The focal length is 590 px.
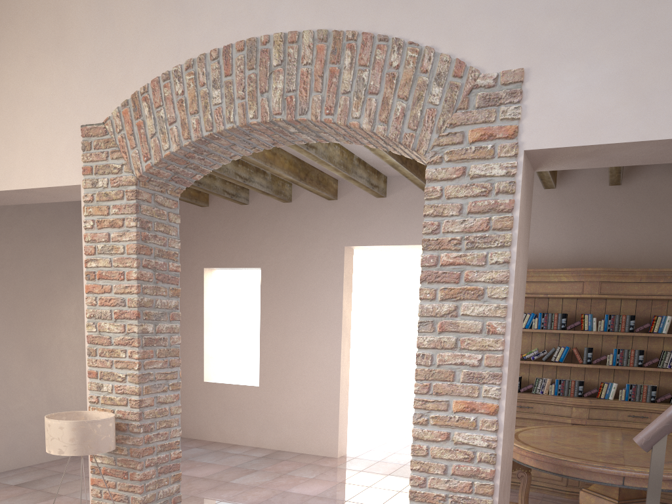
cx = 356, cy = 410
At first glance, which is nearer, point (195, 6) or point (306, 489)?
point (195, 6)

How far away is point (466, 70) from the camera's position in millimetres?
2697

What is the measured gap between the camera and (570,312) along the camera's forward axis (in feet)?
17.4

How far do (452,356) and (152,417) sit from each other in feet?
6.63

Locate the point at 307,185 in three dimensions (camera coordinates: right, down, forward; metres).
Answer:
(-0.45, -2.09, 5.52)

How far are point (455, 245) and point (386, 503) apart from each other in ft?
8.52

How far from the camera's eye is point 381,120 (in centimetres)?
287

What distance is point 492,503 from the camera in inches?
113

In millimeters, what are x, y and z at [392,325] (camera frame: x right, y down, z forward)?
(551, -1315, 9116)

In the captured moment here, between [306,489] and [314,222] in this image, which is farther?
[314,222]

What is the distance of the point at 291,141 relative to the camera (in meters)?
3.45

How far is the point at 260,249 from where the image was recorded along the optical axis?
21.5 feet

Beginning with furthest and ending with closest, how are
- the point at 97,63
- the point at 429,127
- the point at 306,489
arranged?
the point at 306,489 > the point at 97,63 > the point at 429,127

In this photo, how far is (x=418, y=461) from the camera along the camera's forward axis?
3.00m

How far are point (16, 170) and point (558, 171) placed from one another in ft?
14.0

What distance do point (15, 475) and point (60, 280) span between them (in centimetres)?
191

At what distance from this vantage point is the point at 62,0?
3.57 m

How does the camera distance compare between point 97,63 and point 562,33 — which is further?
point 97,63

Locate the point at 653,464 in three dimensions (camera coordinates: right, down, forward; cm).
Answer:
(76, 14, 152)

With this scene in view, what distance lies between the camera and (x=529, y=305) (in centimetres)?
545

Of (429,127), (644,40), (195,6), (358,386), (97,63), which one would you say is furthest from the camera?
(358,386)

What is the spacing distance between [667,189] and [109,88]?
169 inches

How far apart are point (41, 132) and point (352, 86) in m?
2.15
